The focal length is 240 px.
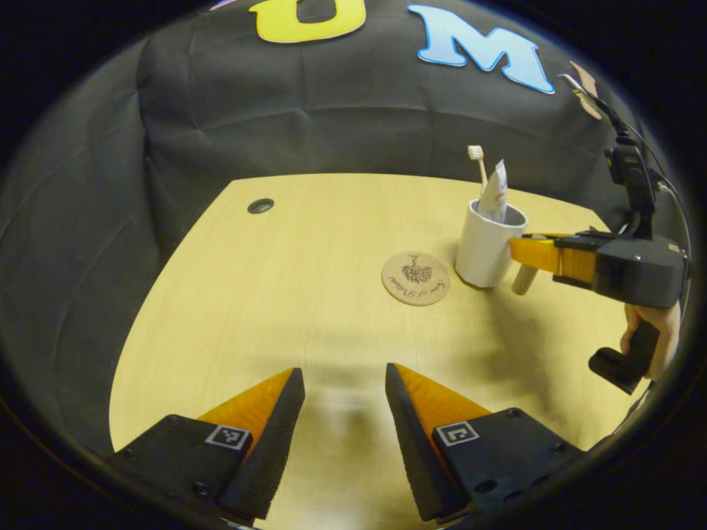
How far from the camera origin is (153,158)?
1.549 ft

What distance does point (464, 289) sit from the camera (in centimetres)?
31.1

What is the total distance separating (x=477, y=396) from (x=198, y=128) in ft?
2.815

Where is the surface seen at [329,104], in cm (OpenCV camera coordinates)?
(-4.8, -43.2, 43.8)

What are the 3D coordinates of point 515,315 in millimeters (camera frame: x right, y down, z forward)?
(233, 79, 273)

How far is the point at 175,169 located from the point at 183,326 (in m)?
0.588

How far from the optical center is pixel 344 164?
0.568 meters

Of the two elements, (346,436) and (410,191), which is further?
(410,191)

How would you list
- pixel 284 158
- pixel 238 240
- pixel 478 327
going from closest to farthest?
pixel 478 327, pixel 238 240, pixel 284 158

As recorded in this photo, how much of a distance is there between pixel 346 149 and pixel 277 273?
16.17 inches

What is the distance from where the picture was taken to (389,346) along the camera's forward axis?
26.0cm

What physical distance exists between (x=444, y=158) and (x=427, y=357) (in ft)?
1.799

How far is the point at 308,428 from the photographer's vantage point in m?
0.185

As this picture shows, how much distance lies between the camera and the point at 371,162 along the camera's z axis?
1.840ft

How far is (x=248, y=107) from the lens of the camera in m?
0.424

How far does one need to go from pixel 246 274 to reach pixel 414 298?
24.7 centimetres

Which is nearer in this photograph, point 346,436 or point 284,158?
point 346,436

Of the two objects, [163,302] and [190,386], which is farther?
[163,302]

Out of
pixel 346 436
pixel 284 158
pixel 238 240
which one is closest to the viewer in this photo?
pixel 346 436

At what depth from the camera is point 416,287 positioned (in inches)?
12.39

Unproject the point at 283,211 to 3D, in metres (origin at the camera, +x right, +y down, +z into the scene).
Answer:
(-0.138, -0.122, 0.442)

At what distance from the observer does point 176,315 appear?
274 millimetres

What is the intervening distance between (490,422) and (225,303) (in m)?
0.337
